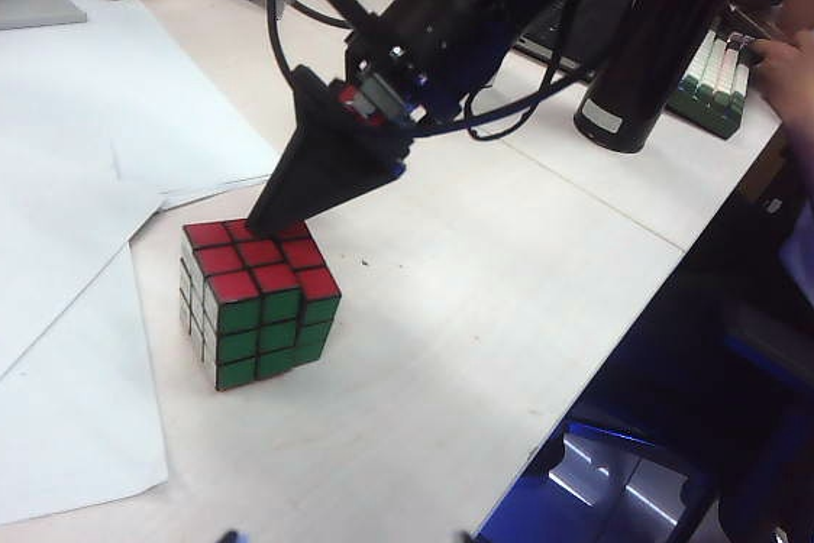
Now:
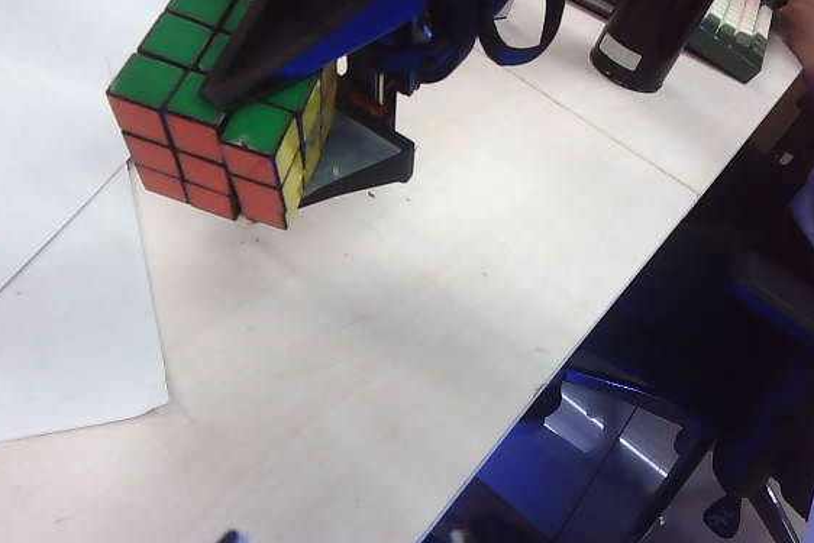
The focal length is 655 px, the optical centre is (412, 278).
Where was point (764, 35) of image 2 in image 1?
[741, 93]
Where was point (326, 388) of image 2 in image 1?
[322, 459]
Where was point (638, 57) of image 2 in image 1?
[619, 120]
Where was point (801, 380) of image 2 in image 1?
[800, 428]
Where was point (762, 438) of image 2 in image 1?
[765, 488]
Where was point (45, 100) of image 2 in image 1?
[50, 183]
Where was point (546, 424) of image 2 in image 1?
[552, 476]
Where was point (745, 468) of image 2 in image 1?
[750, 519]
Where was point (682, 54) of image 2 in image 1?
[663, 114]
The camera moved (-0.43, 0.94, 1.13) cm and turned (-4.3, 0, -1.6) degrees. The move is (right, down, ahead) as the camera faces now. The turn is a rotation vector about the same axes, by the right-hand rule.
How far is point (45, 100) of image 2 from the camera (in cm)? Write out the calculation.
In image 1: (50, 183)
Lens distortion: small
Corrected for the turn = (50, 183) rotated by (4.3, 0, 1.6) degrees = (48, 122)
Shift in y = 122 - 100 = 22 px
Pixels from centre = 122 - 278 = -156 px
Depth = (focal length * move down - pixels from centre * move ahead) / shift = (655 * 0.94 - (-156) * 1.13) / 22 = (615.7 - (-176.28)) / 22 = 791.98 / 22 = 36.0 cm
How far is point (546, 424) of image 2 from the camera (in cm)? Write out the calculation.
In image 1: (552, 476)
Lens distortion: small
Corrected for the turn = (552, 476) rotated by (4.3, 0, 1.6) degrees = (544, 427)
Shift in y = 427 - 424 = 3 px, too small to triangulate
Depth by eye ~ 129.5 cm
